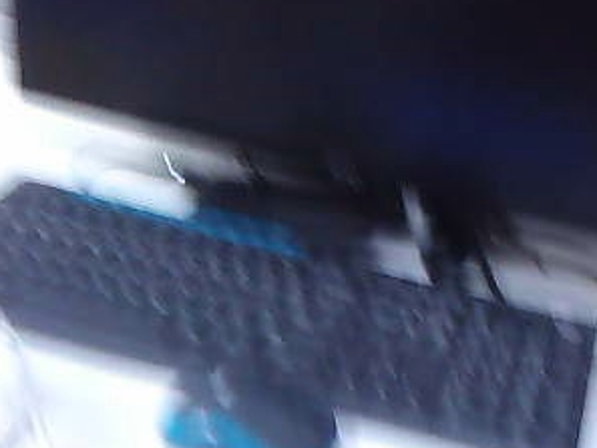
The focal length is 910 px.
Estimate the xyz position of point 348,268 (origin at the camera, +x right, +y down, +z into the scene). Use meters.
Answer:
(0.034, 0.030, 0.609)

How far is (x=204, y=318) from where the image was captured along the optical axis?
0.57 meters

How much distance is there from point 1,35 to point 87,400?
1.322 feet

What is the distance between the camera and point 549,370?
533mm

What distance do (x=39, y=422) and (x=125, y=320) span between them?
8.1cm

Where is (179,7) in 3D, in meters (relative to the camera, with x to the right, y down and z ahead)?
(-0.078, -0.143, 0.613)

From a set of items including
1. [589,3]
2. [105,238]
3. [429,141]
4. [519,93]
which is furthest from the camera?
[105,238]

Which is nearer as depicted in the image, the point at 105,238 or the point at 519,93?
the point at 519,93

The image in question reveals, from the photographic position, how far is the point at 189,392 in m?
0.49

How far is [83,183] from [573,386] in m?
0.43

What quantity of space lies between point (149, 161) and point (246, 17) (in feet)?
0.77

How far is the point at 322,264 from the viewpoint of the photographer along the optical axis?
24.10 inches

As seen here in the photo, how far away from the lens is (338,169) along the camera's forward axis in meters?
0.62

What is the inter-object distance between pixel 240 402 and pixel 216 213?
0.692 ft

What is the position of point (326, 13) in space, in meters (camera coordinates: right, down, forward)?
(0.018, -0.130, 0.567)

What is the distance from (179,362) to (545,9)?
0.953 ft

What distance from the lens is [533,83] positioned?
1.736 ft

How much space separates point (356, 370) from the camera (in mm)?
530

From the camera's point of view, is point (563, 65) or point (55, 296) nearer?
point (563, 65)

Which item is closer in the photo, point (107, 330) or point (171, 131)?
point (107, 330)

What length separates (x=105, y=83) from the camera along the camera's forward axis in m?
0.67

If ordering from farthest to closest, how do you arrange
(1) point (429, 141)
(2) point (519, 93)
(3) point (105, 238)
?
(3) point (105, 238) > (1) point (429, 141) > (2) point (519, 93)

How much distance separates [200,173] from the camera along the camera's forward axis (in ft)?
2.54
